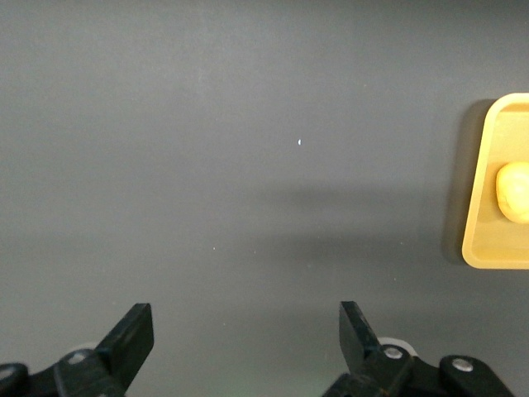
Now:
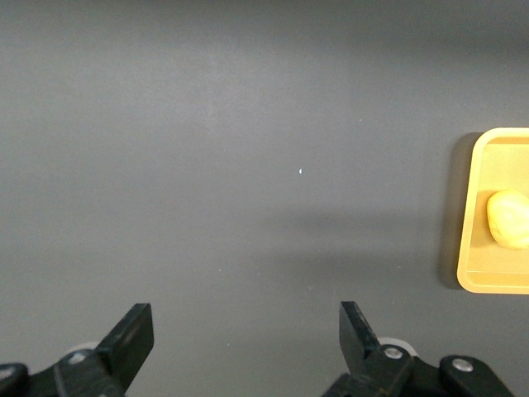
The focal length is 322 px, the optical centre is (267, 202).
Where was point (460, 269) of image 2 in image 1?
[466, 244]
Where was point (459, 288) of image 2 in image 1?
[464, 264]
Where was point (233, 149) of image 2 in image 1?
[226, 118]
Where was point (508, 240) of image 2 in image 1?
[518, 214]
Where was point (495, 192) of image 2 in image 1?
[506, 163]
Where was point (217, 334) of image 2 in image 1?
[213, 314]
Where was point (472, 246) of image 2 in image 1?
[479, 220]
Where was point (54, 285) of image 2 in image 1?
[38, 267]
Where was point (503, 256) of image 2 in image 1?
[510, 231]
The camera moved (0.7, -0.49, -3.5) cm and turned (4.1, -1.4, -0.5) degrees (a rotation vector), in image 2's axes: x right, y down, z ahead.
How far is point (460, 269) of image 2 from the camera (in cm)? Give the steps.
Match in image 1: (466, 244)
Lens distortion: small
Corrected for the turn = (466, 244) rotated by (-4.1, 1.4, 0.5) degrees = (479, 270)
Disparity in x = 479 - 460 = 19 px
Pixels from centre = 479 - 267 = 212 px
Depth = (focal length * move right - pixels from centre * move ahead) / disparity = (322 * 0.7 - 212 * (-3.5)) / 19 = (225.4 - (-742)) / 19 = 967.4 / 19 = 50.9 cm
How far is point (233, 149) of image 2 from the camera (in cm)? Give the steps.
Match in image 1: (226, 118)
Lens distortion: small
Corrected for the turn = (226, 118) rotated by (-4.1, 1.4, 0.5) degrees = (235, 142)
Disparity in y = 142 - 149 = -7 px, too small to triangulate
Depth ≈ 51.8 cm
